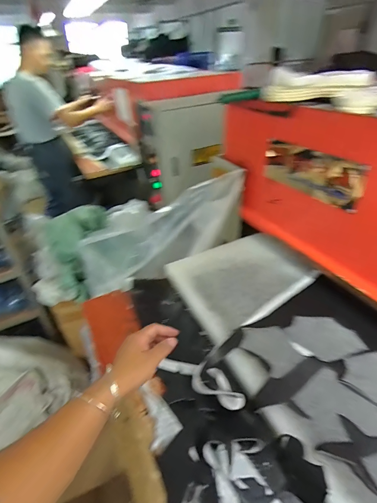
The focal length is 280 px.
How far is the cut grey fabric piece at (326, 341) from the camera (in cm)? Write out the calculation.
Edges: (286, 328), (368, 349)
Physical size ≈ 18.0 cm
Size in the image = √((368 − 286)² + (349 − 328)²) = 85 px
Distance from the camera = focal length × physical size / size in the image = 280 × 18.0 / 85 = 59.3 cm
